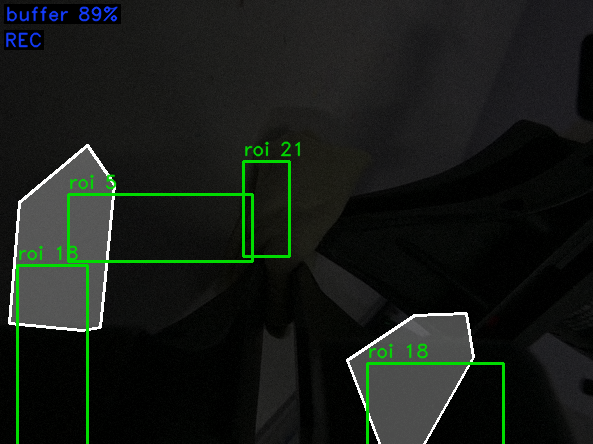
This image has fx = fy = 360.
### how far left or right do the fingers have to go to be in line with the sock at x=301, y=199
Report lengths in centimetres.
0.8 to the right

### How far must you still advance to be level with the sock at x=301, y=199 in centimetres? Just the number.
1.4

